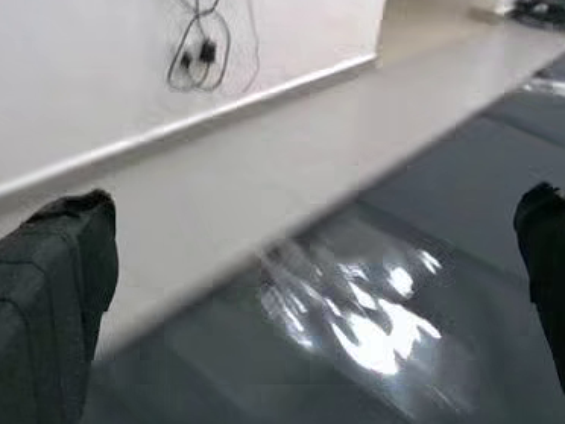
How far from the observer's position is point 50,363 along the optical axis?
0.248 feet

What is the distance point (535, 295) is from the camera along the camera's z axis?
4.08 inches

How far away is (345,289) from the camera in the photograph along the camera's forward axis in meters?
0.321

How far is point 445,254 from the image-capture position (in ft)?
1.157

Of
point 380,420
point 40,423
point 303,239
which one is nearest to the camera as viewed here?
point 40,423

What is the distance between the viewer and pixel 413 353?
28.9cm

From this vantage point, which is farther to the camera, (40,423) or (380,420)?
(380,420)

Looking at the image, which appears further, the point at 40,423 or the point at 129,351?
the point at 129,351

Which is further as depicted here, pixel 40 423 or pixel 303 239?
pixel 303 239

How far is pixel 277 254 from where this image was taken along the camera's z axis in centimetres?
33.9

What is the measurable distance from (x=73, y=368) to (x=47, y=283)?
16mm

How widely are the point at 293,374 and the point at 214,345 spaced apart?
0.124 feet

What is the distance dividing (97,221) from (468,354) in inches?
9.30

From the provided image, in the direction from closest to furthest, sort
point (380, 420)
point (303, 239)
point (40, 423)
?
point (40, 423) < point (380, 420) < point (303, 239)

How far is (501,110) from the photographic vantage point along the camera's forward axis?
1.782 ft

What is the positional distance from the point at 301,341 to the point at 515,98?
397 mm

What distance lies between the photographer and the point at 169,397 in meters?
0.253

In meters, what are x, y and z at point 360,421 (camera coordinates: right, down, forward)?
(0.031, 0.084, 0.255)

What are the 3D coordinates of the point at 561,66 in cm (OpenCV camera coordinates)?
(32.1, -16.9, 69.9)

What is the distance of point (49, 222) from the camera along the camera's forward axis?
0.288 ft

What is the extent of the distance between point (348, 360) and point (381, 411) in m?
0.028

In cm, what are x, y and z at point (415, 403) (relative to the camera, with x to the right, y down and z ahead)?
(5.5, 7.9, 26.6)

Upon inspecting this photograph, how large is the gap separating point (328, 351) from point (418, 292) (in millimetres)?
67
